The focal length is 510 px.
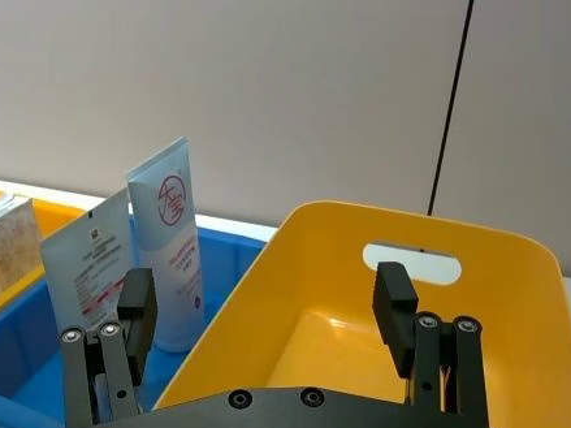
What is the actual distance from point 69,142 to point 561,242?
1.906 ft

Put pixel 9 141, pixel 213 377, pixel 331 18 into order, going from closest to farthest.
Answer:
pixel 213 377 < pixel 331 18 < pixel 9 141

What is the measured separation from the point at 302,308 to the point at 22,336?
0.785ft

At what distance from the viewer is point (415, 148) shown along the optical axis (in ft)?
1.76

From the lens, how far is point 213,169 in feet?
2.01

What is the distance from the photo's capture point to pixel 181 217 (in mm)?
385

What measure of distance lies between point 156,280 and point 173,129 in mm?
265

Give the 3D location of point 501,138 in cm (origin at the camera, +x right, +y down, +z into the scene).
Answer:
(20.0, -7.0, 49.4)

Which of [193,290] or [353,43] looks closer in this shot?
[193,290]

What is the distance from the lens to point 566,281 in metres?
0.53

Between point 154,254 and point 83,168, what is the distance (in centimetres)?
35.1

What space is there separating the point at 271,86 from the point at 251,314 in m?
0.28

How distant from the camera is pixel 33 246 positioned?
17.86 inches

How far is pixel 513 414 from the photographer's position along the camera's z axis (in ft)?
1.20

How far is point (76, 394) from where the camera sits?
134 millimetres

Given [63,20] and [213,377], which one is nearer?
[213,377]

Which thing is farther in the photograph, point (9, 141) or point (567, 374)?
point (9, 141)

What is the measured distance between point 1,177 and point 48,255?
53.3 cm

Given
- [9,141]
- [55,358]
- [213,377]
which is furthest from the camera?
[9,141]

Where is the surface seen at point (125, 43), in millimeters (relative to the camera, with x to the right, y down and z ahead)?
(-175, -187, 550)

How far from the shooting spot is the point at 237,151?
23.37 inches

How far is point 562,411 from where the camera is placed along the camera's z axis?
0.945 ft

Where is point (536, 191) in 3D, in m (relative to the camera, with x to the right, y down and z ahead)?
(0.243, -0.021, 0.515)
